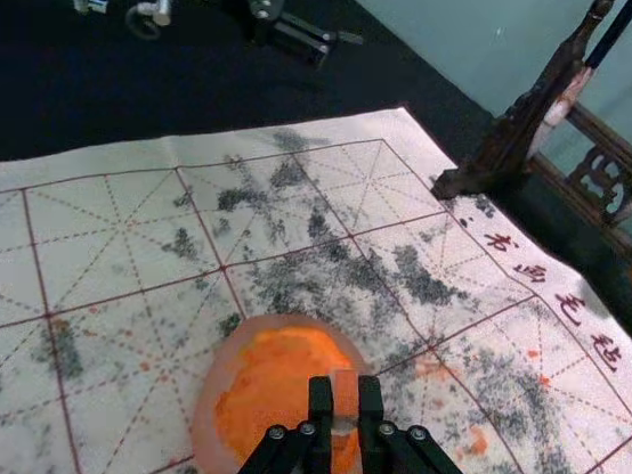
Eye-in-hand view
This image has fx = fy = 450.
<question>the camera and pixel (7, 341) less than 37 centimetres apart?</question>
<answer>Yep.</answer>
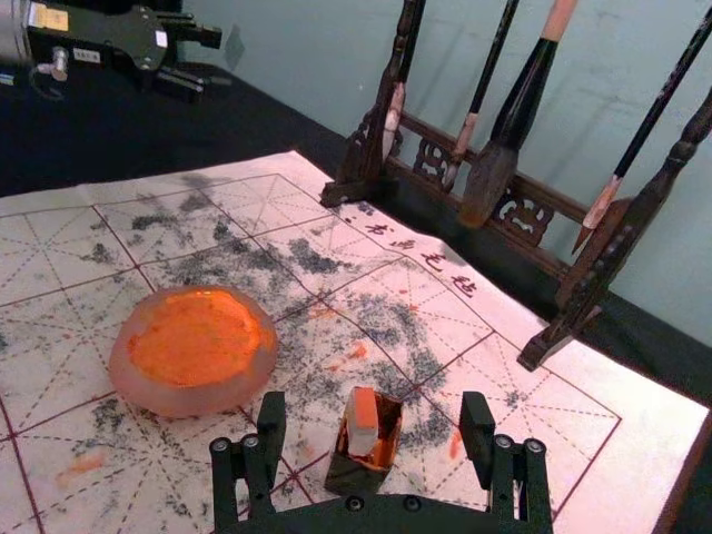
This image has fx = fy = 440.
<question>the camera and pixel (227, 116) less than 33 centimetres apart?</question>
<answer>Nope.</answer>
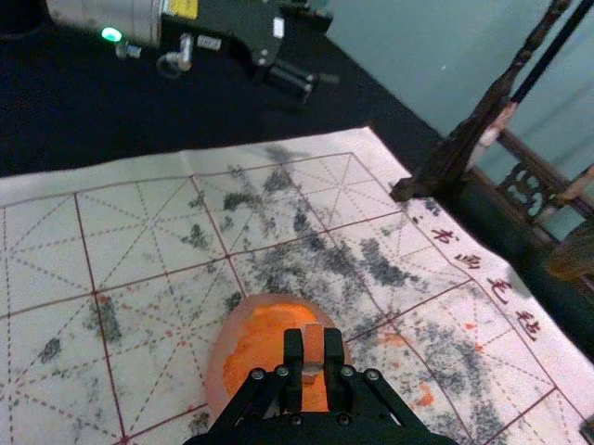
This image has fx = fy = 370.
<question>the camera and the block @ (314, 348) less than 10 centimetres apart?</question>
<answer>Nope.</answer>
